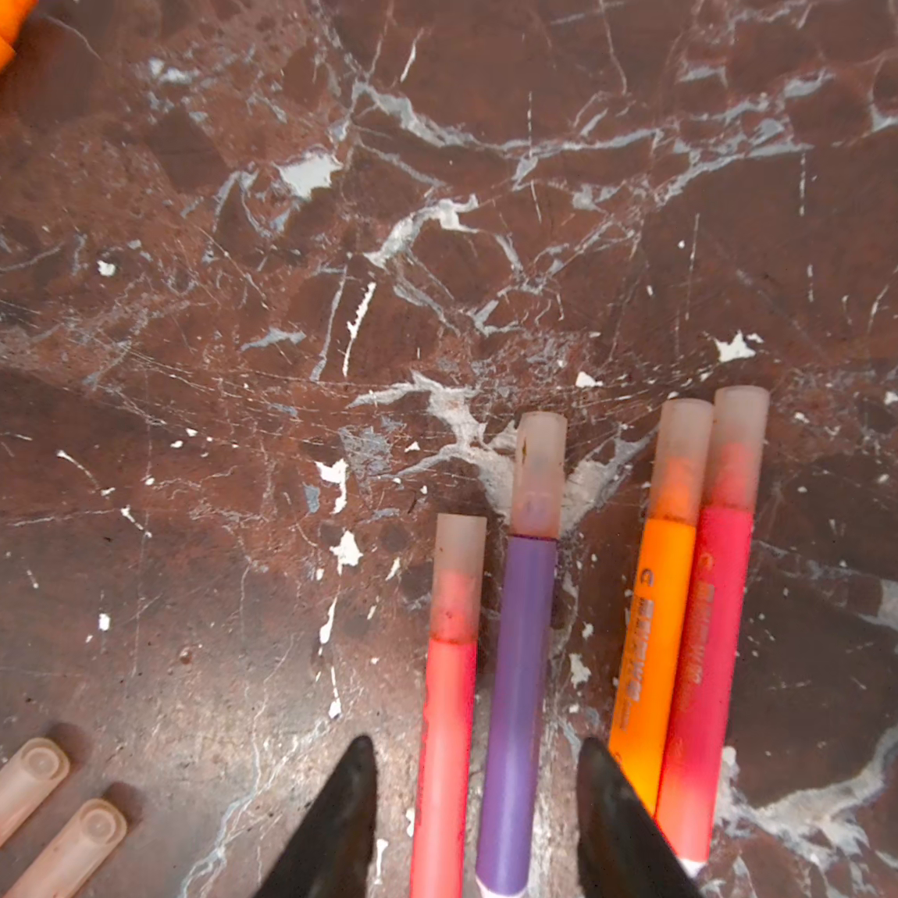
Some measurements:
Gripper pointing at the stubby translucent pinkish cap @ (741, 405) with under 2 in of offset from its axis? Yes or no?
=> no
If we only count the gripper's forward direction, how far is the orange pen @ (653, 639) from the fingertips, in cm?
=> 5.3 cm
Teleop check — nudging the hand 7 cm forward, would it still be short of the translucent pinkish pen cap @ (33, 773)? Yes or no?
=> no
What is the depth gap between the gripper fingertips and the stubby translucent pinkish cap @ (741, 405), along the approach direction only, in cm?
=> 8.8 cm
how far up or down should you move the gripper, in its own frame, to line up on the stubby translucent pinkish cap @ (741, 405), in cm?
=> 2.9 cm up
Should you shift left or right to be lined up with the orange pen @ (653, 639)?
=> right
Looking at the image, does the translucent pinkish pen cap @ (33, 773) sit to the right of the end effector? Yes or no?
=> no
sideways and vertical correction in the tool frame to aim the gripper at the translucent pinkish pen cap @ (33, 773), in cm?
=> 13.1 cm left, then 6.4 cm down
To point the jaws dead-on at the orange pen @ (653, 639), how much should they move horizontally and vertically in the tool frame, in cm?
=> 5.5 cm right, then 2.5 cm down
